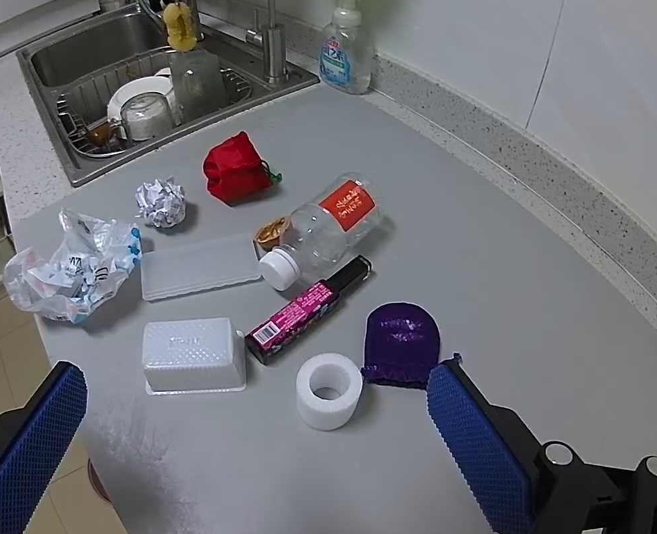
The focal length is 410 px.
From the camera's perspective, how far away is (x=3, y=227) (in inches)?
43.87

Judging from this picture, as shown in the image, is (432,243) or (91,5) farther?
(91,5)

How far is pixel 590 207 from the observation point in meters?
0.407

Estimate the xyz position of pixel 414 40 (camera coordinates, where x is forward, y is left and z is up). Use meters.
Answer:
(0.489, -0.127, 0.302)

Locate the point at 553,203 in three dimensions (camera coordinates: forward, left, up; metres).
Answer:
(0.449, -0.281, 0.073)

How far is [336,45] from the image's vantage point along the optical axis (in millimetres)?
522

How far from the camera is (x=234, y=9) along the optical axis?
727mm

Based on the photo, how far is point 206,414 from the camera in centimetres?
28.3

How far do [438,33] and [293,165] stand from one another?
0.262m

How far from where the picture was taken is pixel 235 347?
29.2 centimetres

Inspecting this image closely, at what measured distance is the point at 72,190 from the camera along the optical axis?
16.48 inches

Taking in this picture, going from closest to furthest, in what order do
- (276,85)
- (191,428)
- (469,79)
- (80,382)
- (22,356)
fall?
1. (80,382)
2. (191,428)
3. (469,79)
4. (276,85)
5. (22,356)

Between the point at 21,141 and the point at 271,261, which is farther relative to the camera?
the point at 21,141

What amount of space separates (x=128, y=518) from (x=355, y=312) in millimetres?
244

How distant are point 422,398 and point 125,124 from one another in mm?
539

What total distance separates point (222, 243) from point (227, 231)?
0.024m

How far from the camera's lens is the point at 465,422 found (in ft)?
0.304
